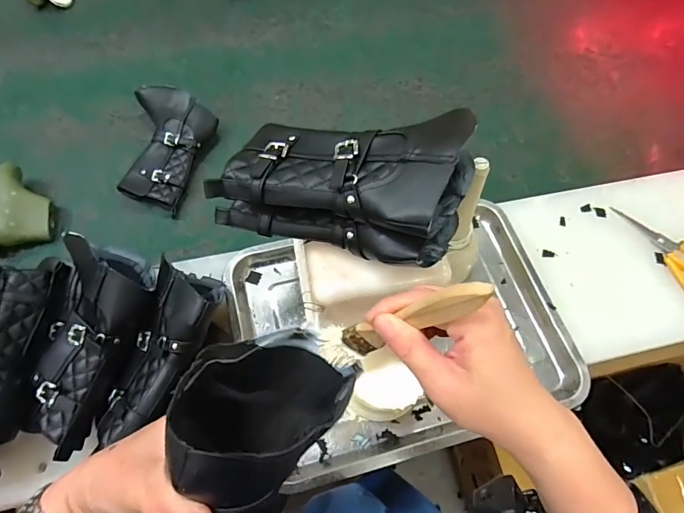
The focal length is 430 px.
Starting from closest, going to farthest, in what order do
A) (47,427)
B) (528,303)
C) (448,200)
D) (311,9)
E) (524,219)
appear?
(448,200)
(47,427)
(528,303)
(524,219)
(311,9)

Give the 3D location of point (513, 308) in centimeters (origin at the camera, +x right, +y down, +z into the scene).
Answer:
(22.1, 6.8, 54.9)

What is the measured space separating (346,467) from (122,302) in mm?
289

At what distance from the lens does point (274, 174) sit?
1.144 feet

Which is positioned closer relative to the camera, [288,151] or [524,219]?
[288,151]

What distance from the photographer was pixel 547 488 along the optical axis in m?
0.23

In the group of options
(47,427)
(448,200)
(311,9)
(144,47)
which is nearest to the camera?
(448,200)

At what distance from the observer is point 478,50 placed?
2.702 feet

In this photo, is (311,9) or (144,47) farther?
(311,9)

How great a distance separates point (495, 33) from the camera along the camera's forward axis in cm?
84.8

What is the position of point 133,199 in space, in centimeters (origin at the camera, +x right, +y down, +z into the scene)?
(-32.1, -8.8, 65.7)

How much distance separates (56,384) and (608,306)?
652 millimetres

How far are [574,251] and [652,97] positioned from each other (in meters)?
0.45

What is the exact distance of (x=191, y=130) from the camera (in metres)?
0.68

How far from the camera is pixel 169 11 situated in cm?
86.2

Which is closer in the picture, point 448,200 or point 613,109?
point 448,200

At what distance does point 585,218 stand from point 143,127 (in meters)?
0.72

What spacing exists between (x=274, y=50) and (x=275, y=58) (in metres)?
0.02

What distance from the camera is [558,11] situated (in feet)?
3.00

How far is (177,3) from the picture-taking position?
874 mm

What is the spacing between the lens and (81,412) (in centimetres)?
44.0

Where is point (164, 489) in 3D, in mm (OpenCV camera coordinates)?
(-96, 127, 231)

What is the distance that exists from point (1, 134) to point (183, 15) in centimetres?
40.6
